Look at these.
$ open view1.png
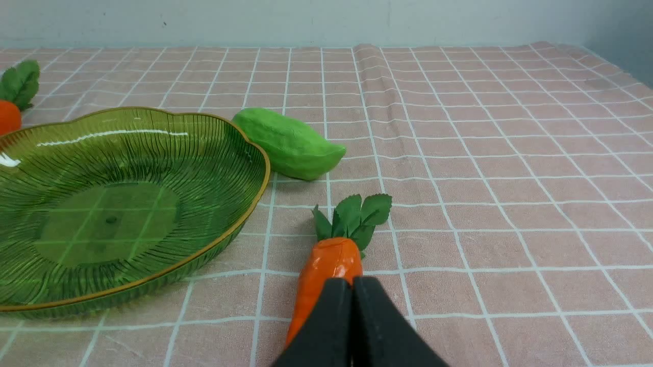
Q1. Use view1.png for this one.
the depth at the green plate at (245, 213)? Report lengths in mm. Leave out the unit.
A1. 315

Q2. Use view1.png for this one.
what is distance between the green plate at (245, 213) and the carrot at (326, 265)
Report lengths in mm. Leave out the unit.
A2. 72

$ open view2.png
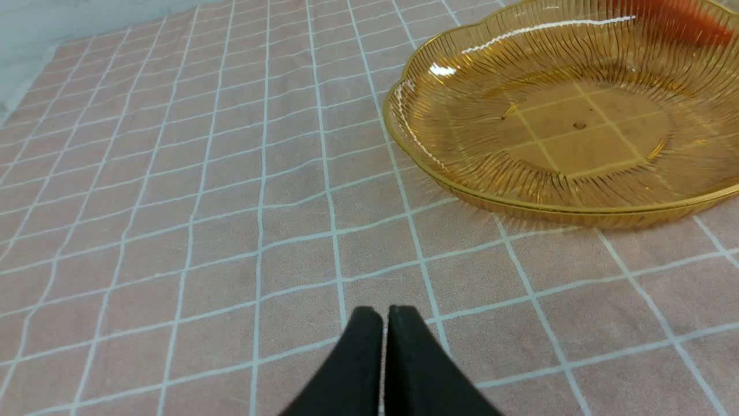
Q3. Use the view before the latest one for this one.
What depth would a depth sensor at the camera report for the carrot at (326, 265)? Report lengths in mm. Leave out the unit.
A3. 281

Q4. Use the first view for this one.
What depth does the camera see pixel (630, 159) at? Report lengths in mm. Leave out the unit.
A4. 460

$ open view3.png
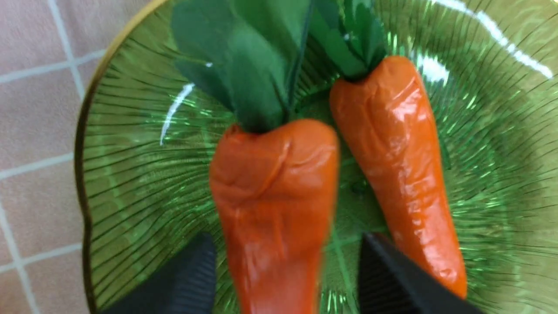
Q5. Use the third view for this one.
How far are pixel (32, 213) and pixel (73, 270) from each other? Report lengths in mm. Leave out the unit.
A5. 33

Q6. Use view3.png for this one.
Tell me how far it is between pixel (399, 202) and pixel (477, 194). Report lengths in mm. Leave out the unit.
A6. 73

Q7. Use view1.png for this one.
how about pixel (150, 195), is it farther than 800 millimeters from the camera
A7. No.

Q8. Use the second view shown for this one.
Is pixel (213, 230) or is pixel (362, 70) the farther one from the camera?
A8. pixel (362, 70)

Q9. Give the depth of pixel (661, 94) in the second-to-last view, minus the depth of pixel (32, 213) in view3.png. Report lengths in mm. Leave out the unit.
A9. 161

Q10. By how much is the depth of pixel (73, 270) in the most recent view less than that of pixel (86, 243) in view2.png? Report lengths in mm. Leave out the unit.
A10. 178

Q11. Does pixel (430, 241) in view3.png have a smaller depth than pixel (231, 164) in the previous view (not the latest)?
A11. Yes.

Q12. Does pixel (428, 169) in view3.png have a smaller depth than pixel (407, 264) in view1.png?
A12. Yes.

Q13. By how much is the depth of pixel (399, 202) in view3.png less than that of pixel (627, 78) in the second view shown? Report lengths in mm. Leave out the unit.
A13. 178

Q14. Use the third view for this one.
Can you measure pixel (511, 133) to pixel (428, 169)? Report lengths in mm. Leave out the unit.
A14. 75

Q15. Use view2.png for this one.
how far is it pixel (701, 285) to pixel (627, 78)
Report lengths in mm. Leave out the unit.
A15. 180

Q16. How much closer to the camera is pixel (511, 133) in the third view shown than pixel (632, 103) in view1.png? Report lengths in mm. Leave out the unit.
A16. 339

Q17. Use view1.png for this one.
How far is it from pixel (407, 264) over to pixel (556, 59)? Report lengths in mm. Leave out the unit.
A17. 518

